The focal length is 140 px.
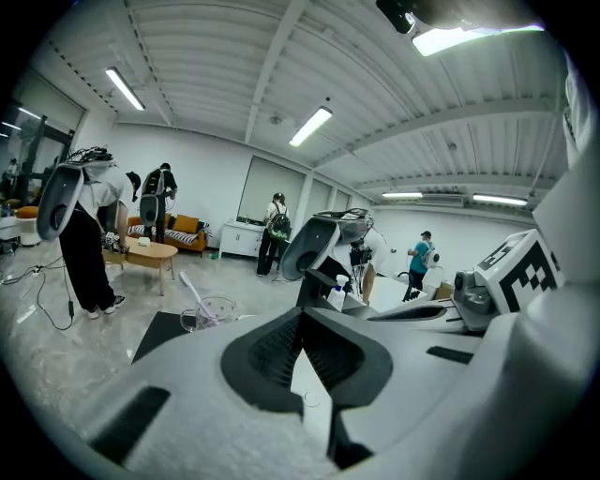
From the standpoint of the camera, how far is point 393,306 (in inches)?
43.51

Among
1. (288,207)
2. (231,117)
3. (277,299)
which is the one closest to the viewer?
(277,299)

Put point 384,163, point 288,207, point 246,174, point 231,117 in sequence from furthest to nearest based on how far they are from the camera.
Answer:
point 288,207
point 246,174
point 384,163
point 231,117

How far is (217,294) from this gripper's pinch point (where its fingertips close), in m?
1.873

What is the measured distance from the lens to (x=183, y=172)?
2514mm

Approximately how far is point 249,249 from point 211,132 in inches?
112.57

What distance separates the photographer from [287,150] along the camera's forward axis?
3264mm

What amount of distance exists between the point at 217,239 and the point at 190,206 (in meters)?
0.993

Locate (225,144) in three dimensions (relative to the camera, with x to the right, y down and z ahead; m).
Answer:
(-1.806, -2.286, 2.831)

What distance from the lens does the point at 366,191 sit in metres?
4.518

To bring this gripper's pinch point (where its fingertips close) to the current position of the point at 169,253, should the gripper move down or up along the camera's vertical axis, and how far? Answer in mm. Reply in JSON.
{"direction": "down", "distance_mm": 111}

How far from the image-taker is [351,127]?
1.953 meters

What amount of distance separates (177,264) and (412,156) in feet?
15.232

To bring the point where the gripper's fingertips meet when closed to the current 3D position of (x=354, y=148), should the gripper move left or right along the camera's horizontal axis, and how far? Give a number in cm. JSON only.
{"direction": "right", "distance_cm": 104.0}

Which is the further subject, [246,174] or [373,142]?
[246,174]

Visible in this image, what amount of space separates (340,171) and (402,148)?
76.52 inches

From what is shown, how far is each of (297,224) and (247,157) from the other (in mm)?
2247

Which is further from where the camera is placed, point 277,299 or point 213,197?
point 213,197

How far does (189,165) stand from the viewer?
254.9 cm

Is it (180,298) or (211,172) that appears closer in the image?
(180,298)

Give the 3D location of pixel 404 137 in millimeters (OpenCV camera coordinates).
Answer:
(1719, -1670, 1704)

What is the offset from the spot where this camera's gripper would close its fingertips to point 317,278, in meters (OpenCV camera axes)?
(0.035, 0.046, 0.228)

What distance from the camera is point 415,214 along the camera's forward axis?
12.796ft

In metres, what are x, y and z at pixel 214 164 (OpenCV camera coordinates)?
(-2.024, -1.758, 2.820)

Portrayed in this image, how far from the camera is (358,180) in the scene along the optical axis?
160.85 inches

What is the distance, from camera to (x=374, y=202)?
514.7cm

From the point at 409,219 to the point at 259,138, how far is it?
16.845ft
